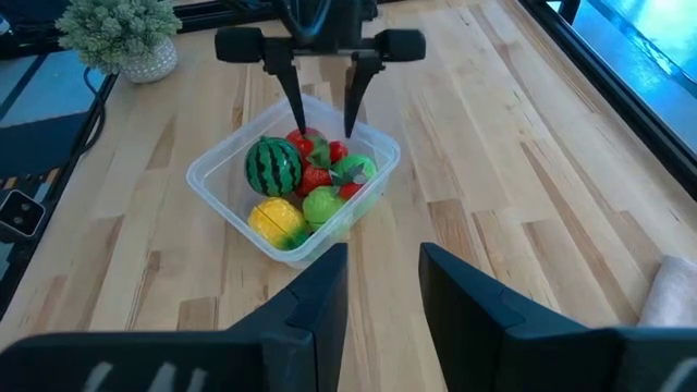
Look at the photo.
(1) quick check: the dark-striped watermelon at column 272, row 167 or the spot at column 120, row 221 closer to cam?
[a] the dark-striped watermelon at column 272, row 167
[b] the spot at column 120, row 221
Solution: [a]
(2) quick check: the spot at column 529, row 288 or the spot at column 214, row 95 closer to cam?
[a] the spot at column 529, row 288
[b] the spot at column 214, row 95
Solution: [a]
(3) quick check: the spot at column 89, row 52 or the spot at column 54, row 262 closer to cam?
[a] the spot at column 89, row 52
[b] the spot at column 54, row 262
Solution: [b]
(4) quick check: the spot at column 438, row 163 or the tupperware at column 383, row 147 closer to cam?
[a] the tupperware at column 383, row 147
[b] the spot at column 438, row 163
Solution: [a]
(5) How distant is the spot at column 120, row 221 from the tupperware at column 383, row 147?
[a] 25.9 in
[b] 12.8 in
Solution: [b]
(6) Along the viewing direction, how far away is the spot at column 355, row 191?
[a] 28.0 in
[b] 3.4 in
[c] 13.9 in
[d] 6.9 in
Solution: [c]
